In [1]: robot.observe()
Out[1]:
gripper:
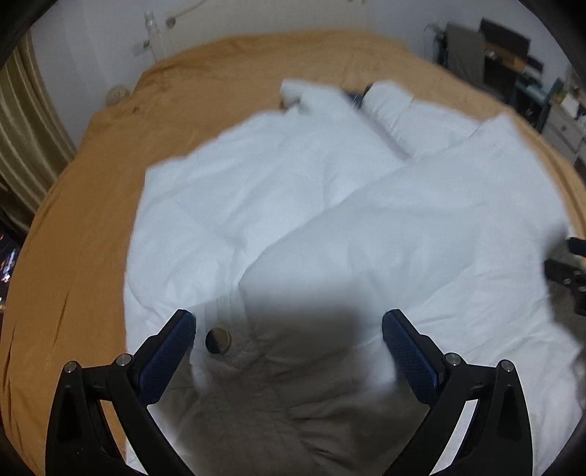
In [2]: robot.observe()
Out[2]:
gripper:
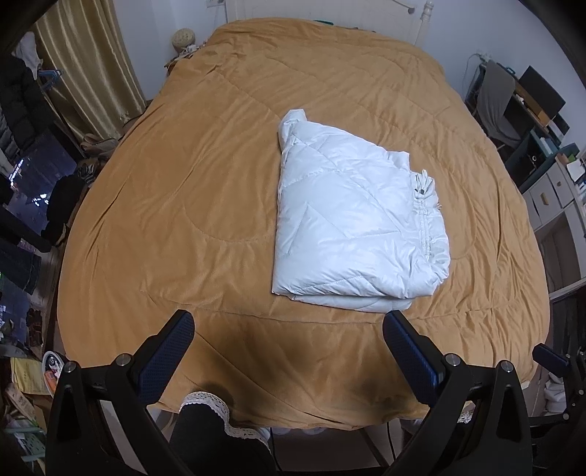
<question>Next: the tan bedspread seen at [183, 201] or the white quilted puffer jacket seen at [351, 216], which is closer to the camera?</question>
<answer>the white quilted puffer jacket</answer>
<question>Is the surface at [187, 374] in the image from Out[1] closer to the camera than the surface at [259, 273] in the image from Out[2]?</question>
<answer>yes</answer>
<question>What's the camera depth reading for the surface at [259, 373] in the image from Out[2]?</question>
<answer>approximately 34.1 cm</answer>
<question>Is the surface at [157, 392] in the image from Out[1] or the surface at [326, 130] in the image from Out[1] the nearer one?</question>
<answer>the surface at [157, 392] in the image from Out[1]</answer>
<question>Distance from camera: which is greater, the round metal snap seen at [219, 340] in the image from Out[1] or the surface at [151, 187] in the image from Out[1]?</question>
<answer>the surface at [151, 187] in the image from Out[1]</answer>
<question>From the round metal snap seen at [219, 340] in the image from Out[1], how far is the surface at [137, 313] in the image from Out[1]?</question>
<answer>approximately 7.1 cm</answer>
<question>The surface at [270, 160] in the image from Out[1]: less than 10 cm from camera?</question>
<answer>no</answer>
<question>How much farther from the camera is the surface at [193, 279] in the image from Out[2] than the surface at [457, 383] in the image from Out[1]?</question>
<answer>36.7 cm</answer>
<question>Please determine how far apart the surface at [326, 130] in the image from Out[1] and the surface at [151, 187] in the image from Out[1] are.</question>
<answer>approximately 18.9 cm</answer>
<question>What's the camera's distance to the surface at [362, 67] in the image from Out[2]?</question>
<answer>approximately 80.5 cm</answer>
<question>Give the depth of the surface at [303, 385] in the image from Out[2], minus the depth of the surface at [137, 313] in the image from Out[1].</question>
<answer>20.0 cm</answer>
